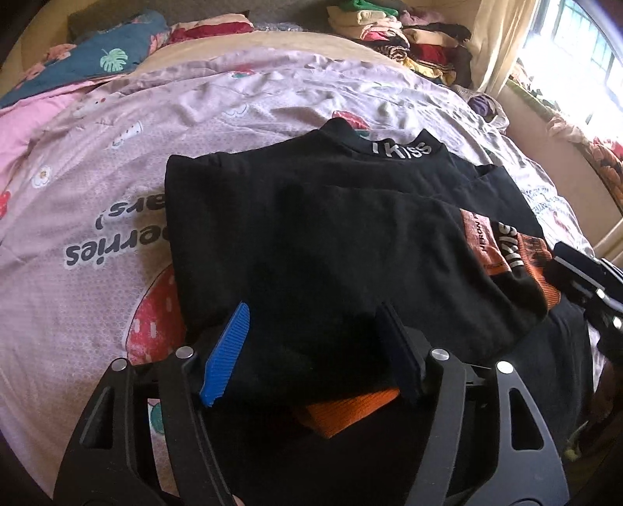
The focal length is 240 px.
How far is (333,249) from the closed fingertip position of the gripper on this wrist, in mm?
37

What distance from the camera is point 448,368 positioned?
6.1cm

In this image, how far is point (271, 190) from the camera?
0.16 m

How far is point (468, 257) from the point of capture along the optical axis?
0.15m

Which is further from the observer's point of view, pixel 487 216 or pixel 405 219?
pixel 487 216

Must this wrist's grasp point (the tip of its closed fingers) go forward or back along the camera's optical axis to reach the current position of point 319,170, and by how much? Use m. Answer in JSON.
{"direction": "forward", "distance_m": 0.053}

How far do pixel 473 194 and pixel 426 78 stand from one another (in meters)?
1.61

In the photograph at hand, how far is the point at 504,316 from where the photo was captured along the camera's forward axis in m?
0.13

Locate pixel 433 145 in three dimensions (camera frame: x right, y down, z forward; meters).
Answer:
(0.153, -0.128, 0.251)

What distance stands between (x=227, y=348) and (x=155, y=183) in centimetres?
16.2

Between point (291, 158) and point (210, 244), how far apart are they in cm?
10.5

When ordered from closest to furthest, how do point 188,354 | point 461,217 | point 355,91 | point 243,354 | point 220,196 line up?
point 188,354, point 243,354, point 220,196, point 461,217, point 355,91

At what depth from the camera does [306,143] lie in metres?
0.20

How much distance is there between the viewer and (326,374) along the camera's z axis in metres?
0.09

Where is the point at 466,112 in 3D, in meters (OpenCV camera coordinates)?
(0.417, -0.364, 0.467)

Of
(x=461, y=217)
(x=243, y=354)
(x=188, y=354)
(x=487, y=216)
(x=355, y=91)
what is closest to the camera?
(x=188, y=354)

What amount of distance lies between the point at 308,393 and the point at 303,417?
0.047 feet

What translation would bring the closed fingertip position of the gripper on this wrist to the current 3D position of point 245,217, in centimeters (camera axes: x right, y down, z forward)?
(-4.0, -5.4, 1.5)

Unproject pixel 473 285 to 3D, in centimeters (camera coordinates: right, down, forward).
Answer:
(11.7, 2.7, 14.3)

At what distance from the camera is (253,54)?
13.75 inches

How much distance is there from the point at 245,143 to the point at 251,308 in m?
0.17

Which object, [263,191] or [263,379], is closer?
[263,379]

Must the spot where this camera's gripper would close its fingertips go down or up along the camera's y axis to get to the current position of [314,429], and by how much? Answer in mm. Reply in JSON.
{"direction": "down", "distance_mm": 45}

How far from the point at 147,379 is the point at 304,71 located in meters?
0.52

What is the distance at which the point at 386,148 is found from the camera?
221 millimetres

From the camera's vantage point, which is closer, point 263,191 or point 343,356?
point 343,356

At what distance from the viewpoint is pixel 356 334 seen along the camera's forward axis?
0.353 feet
